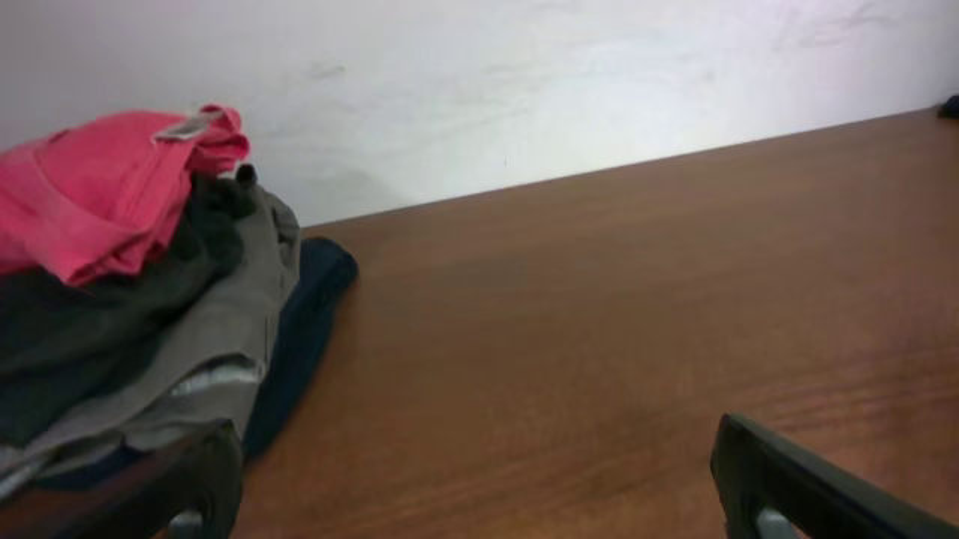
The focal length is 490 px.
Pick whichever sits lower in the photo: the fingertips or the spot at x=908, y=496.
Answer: In the photo, the spot at x=908, y=496 appears lower than the fingertips.
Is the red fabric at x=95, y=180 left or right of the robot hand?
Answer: Left for the red fabric at x=95, y=180.
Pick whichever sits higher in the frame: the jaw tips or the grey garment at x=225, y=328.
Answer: In the frame, the grey garment at x=225, y=328 appears higher than the jaw tips.
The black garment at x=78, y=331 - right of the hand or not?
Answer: no
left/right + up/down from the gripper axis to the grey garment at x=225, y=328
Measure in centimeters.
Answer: You'd move 15.6 centimeters left and 9.0 centimeters down.
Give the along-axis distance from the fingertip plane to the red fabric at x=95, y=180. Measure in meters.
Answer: It's 0.216 meters.
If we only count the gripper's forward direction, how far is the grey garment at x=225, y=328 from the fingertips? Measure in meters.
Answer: I'd say 0.179 meters.
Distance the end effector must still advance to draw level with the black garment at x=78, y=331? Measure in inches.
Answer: Approx. 6.1 inches.
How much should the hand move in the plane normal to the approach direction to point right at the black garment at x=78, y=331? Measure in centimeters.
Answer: It's 22.5 centimeters left and 7.7 centimeters down.
